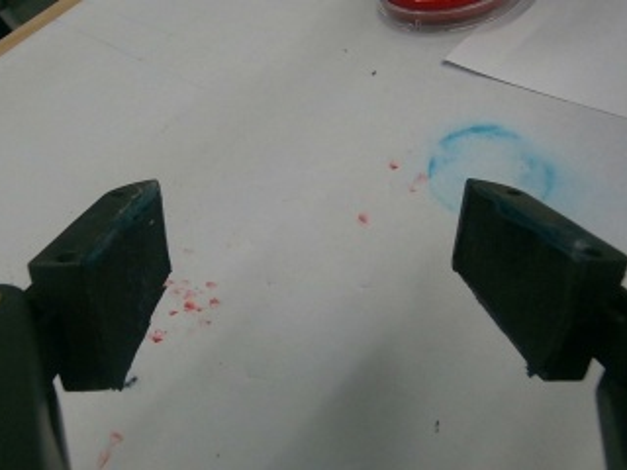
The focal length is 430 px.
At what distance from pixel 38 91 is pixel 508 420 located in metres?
0.344

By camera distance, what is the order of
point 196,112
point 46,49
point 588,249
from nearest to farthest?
point 588,249 → point 196,112 → point 46,49

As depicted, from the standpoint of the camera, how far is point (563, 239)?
81 millimetres

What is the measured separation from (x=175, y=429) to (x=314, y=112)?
0.155 metres

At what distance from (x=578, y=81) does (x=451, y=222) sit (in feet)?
0.298

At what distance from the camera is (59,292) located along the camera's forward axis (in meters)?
0.070

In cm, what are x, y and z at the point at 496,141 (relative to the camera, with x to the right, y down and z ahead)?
(7.5, -3.9, 18.0)

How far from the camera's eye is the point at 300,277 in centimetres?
16.4

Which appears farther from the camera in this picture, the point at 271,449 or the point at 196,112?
the point at 196,112

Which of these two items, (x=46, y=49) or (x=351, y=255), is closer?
(x=351, y=255)

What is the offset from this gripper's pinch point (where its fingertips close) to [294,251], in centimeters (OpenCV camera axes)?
(-0.6, 1.1, 6.3)

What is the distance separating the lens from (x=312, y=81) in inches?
9.02

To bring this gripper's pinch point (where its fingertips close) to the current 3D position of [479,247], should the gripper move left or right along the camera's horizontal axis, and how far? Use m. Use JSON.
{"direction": "right", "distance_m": 0.041}

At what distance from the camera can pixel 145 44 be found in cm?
29.6

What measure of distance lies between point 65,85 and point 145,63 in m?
0.063

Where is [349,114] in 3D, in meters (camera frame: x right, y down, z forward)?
(0.017, -0.059, 0.208)

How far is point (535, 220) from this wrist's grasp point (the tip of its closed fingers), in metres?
0.050

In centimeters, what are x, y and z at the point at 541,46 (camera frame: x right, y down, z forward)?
(10.7, -8.9, 20.5)

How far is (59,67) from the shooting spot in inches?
12.06

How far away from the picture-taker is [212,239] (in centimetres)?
18.4

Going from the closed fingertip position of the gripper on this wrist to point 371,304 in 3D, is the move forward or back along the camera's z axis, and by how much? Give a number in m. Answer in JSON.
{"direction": "forward", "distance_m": 0.044}

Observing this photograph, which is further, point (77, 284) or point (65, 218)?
point (65, 218)

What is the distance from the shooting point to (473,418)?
0.126 meters

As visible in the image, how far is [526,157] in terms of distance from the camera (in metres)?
0.172

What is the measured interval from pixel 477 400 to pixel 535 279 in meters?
0.058

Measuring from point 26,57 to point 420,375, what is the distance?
380 mm

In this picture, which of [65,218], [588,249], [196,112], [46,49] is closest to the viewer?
[588,249]
